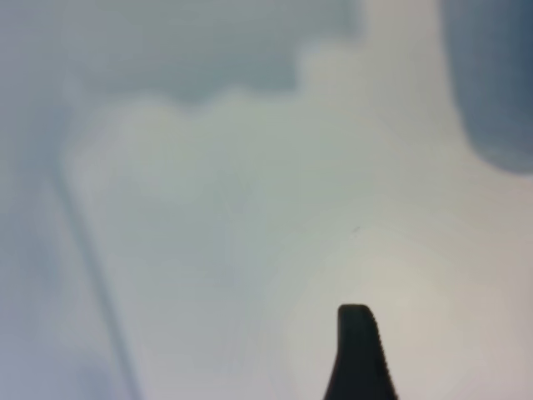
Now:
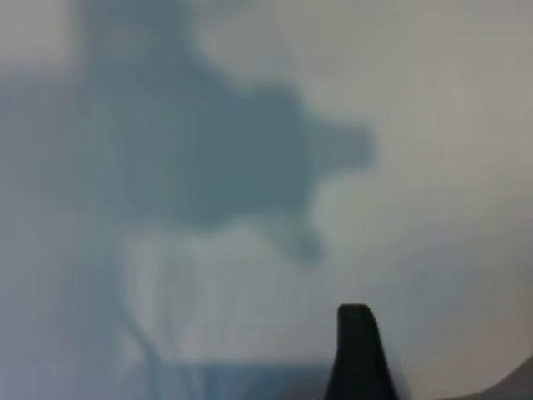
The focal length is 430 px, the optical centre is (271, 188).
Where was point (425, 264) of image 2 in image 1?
out of view
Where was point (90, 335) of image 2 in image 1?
out of view
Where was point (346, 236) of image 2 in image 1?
out of view
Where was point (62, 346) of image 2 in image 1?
out of view
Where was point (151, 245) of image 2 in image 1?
out of view
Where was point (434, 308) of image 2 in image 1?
out of view
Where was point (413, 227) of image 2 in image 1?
out of view
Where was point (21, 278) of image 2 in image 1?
out of view
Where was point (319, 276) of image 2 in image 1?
out of view
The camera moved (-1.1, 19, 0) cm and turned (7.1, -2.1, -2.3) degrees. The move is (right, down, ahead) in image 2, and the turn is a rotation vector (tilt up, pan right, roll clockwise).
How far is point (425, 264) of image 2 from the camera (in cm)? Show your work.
Same point in image 1: out of view, so can't triangulate
Estimated depth ≈ 25.3 cm
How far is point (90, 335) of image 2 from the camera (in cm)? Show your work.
Same point in image 1: out of view, so can't triangulate
Estimated depth ≈ 24.2 cm
